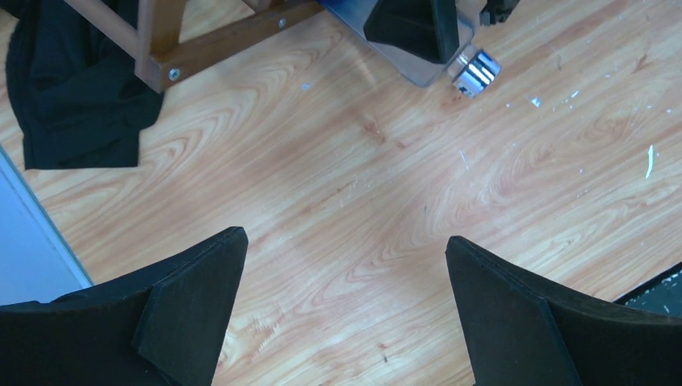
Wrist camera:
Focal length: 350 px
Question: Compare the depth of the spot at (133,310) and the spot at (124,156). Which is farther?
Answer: The spot at (124,156).

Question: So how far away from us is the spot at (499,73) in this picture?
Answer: 34.8 centimeters.

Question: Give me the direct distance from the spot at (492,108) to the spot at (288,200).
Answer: 22.6 centimeters.

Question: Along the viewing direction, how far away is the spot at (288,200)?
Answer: 35.0 centimeters.

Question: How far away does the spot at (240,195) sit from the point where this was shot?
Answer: 34.8 centimeters.

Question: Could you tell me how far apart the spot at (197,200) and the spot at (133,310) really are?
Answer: 29.3 centimeters.

